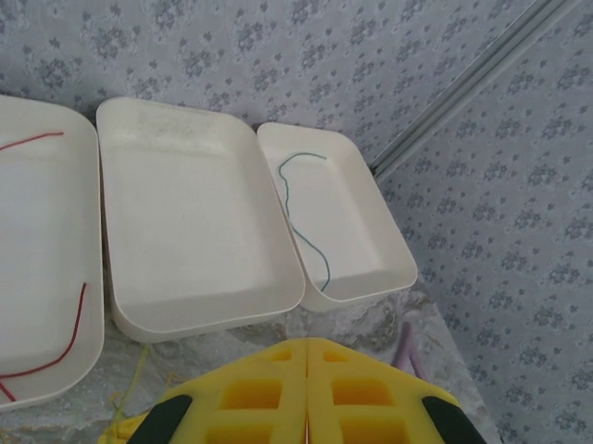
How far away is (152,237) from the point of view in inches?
20.66

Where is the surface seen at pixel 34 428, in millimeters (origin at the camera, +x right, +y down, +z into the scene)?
(-266, 206, 360)

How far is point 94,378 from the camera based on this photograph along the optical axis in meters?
0.406

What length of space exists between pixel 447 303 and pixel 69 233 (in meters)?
0.756

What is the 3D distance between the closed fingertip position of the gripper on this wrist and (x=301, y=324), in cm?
50.6

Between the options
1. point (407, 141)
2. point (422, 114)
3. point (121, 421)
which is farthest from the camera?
point (407, 141)

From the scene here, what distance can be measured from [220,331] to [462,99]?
2.244 ft

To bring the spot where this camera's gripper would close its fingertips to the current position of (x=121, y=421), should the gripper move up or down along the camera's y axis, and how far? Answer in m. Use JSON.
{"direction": "down", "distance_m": 0.185}

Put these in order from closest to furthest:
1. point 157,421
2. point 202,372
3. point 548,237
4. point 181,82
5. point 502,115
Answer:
1. point 157,421
2. point 202,372
3. point 181,82
4. point 548,237
5. point 502,115

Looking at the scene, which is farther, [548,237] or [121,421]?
[548,237]

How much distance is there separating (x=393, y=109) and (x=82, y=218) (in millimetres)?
629

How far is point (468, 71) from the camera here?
2.437 feet

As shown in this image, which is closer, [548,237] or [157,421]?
[157,421]

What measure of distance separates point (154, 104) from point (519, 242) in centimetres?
70.9

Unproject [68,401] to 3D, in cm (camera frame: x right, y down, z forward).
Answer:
(-24.8, 19.1, 38.3)

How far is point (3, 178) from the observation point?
46.1cm

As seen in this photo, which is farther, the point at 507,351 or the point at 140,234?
the point at 507,351

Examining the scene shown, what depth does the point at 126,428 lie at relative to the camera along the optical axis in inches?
15.59

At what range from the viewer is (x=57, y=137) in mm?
504

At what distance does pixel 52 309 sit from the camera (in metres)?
0.414

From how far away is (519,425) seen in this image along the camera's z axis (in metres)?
0.709

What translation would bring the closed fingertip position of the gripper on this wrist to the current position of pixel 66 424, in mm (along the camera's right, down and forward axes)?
(-245, 175, 280)

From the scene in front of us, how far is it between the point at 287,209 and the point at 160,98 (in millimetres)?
288

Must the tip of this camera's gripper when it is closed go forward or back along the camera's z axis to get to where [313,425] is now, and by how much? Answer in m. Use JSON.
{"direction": "back", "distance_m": 0.037}

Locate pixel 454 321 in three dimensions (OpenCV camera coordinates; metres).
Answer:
(0.348, 0.225, 0.820)

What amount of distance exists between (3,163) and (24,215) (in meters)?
0.084

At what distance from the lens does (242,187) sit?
655 millimetres
